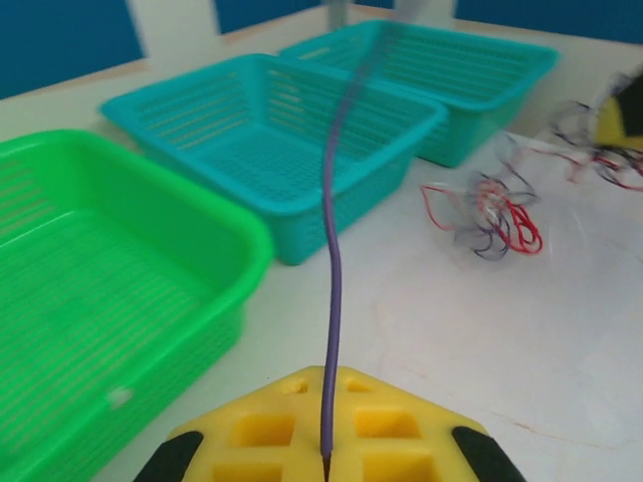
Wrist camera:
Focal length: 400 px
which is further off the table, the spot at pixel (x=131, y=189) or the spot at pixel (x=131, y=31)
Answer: The spot at pixel (x=131, y=31) is higher.
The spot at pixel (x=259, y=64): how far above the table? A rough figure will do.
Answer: It's 9 centimeters up.
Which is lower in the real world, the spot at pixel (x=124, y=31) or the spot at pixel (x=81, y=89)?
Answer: The spot at pixel (x=81, y=89) is lower.
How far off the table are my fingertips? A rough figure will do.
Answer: I'd estimate 20 centimeters.
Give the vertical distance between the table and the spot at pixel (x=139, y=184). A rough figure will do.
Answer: Its height is 8 centimeters.
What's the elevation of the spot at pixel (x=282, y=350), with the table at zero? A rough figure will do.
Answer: Its height is 0 centimeters.
